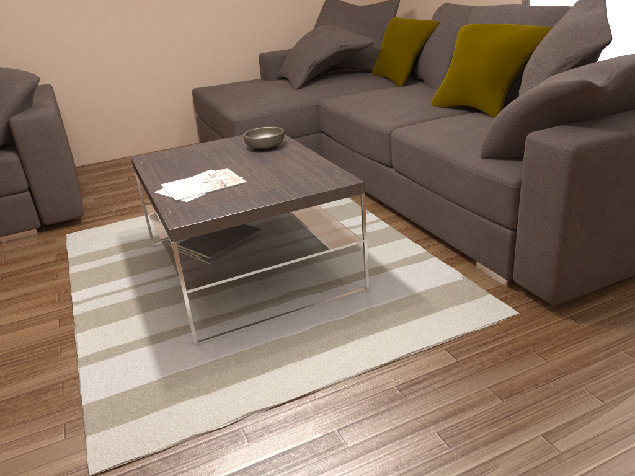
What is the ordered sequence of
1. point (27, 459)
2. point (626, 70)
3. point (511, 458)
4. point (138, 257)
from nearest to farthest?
point (511, 458) < point (27, 459) < point (626, 70) < point (138, 257)

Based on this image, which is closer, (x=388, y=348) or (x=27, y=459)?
(x=27, y=459)

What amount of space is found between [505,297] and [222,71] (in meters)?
3.59

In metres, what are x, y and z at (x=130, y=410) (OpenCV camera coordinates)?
(-0.69, 0.64, 2.03)

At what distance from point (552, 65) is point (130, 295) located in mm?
2359

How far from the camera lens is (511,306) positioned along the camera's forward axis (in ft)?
8.01

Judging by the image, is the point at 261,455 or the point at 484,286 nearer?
the point at 261,455

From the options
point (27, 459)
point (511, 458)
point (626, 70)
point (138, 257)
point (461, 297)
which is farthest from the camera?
point (138, 257)

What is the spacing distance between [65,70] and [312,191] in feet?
10.6

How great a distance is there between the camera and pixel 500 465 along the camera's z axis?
1696mm

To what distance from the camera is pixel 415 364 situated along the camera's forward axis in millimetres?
2147

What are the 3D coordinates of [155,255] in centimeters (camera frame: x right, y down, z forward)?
(-93, 10, 315)

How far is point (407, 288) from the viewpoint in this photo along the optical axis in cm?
263

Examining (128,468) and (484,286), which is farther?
(484,286)

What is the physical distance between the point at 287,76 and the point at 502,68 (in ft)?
6.27

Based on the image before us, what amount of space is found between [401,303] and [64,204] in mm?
2324

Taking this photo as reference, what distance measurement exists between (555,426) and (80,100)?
439 centimetres

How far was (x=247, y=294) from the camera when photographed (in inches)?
106

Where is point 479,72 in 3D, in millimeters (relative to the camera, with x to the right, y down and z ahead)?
(924, -942, 3134)

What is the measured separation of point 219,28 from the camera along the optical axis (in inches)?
194

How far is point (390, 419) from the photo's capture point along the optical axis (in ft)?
6.24

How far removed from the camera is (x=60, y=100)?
4.61 metres

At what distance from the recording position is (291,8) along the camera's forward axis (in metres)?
5.13
